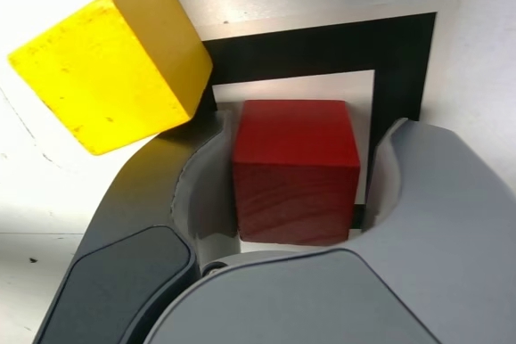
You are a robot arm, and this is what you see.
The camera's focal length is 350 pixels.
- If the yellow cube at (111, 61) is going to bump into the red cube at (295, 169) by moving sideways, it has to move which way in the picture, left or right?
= right
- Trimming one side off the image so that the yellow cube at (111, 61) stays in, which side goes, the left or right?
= right
